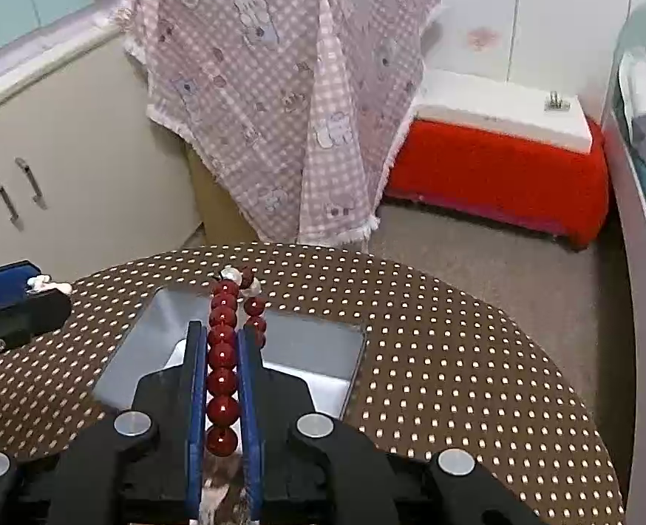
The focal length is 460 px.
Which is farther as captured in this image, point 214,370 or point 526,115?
point 526,115

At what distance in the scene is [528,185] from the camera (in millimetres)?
1268

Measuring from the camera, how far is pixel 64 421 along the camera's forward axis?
0.935 ft

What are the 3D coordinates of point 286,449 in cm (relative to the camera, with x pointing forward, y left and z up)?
(7.9, 0.5, -3.4)

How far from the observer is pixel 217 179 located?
113.4 centimetres

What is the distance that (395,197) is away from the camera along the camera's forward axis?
155.4 cm

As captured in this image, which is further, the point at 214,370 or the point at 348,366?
the point at 348,366

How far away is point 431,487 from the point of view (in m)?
0.071

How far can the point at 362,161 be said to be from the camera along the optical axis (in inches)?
36.93

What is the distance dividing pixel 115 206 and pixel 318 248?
772 millimetres

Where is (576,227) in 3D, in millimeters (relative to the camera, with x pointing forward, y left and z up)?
(1291, -819, 90)

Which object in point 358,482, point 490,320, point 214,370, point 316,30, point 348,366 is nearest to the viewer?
point 358,482

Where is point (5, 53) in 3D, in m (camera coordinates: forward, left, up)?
(0.681, 0.619, 0.421)

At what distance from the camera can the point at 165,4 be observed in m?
0.854

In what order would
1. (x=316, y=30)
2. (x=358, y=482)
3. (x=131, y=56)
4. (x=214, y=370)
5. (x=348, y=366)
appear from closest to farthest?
1. (x=358, y=482)
2. (x=214, y=370)
3. (x=348, y=366)
4. (x=316, y=30)
5. (x=131, y=56)

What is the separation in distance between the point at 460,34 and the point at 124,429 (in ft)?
5.200

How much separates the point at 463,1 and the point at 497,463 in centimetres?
143.0

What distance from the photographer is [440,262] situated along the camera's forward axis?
136.3 cm

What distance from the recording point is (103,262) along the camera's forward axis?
1021mm

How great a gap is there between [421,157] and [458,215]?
279 mm

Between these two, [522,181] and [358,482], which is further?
[522,181]

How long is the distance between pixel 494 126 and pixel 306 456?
52.56 inches

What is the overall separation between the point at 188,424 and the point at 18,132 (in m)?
0.850
